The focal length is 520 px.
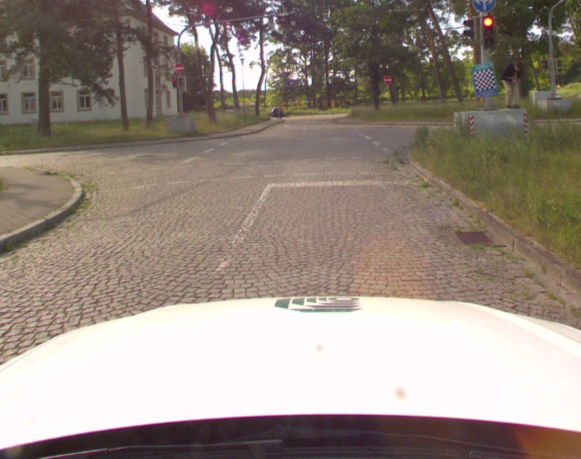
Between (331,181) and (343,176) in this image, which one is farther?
(343,176)

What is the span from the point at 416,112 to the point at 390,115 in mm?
2909

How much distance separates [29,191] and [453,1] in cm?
3050

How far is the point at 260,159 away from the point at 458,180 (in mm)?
7239

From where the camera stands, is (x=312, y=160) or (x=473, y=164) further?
(x=312, y=160)

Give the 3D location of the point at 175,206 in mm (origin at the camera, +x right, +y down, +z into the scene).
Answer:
(-1823, -382, 8473)

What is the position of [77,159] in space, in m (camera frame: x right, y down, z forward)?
(-7.70, -2.52, 18.99)

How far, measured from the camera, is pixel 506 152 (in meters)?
8.95

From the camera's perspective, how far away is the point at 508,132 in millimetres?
11025

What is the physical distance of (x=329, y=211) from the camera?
7.41m

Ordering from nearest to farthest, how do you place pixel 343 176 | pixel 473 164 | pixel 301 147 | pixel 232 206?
pixel 232 206, pixel 473 164, pixel 343 176, pixel 301 147

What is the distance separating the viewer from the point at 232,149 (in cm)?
1918

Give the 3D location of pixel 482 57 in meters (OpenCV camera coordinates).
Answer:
(13.61, -11.75, 34.52)

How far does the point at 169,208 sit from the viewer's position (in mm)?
8388

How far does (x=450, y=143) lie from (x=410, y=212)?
3.66m

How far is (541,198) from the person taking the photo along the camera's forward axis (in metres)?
6.29

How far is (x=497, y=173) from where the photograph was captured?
7.88 meters

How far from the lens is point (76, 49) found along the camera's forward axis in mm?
26618

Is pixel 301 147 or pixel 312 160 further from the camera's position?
pixel 301 147

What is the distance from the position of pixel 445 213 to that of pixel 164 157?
12.4 meters

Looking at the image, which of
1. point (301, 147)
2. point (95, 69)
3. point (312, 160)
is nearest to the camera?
point (312, 160)

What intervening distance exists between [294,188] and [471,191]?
315 cm

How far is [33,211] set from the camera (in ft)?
28.6
